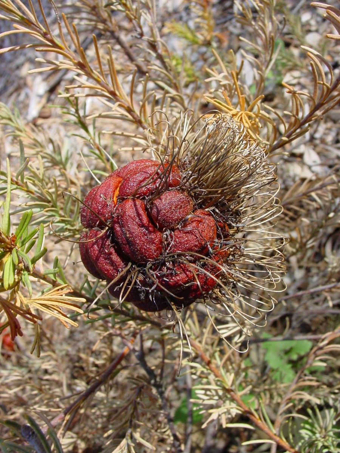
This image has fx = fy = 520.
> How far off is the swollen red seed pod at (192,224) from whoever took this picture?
0.180 m
